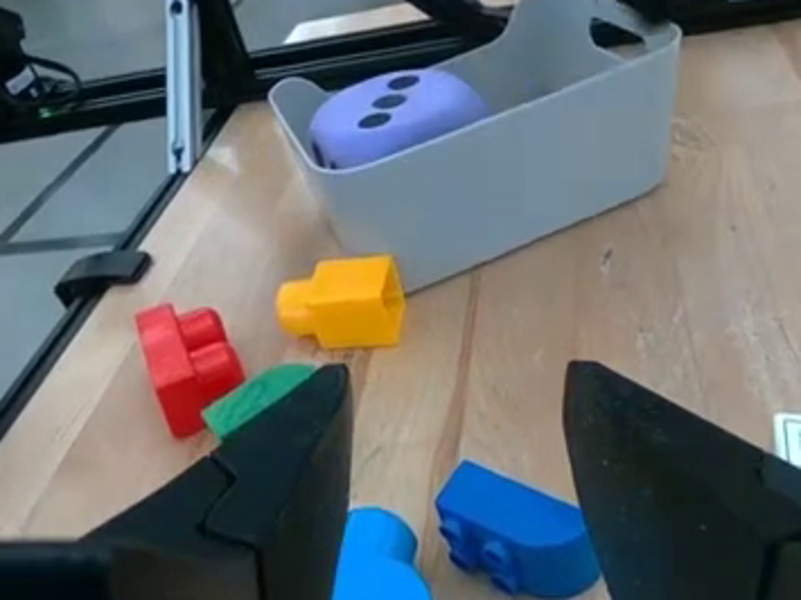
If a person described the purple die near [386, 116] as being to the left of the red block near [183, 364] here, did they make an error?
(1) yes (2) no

(1)

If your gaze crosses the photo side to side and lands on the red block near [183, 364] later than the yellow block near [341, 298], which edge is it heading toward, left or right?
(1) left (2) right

(1)

